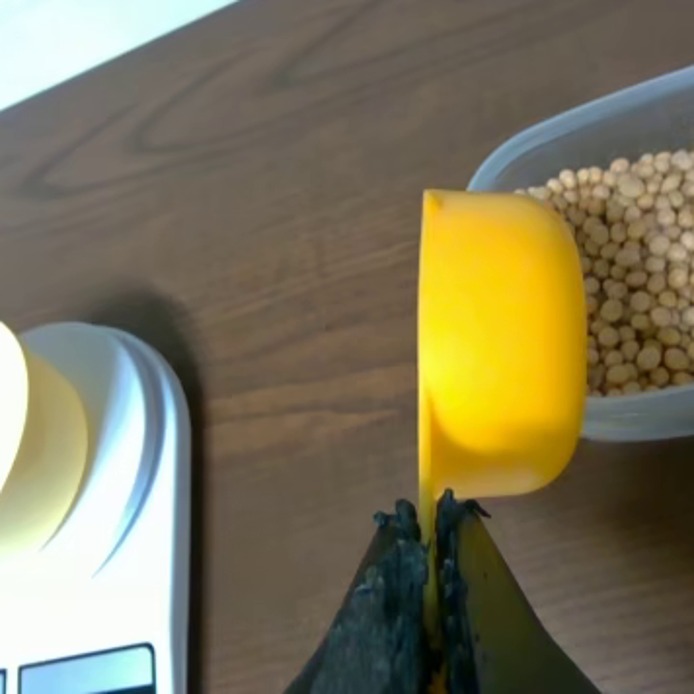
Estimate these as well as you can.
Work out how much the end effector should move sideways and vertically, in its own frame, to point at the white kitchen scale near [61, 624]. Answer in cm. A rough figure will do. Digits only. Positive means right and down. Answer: [-15, 15]
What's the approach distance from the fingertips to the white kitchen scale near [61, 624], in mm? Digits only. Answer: 117
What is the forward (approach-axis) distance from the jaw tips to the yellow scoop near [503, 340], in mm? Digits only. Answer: 25
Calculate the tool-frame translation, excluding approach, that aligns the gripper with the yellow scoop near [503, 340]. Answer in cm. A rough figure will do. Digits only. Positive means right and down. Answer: [2, -3]
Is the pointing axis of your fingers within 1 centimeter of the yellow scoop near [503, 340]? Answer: No
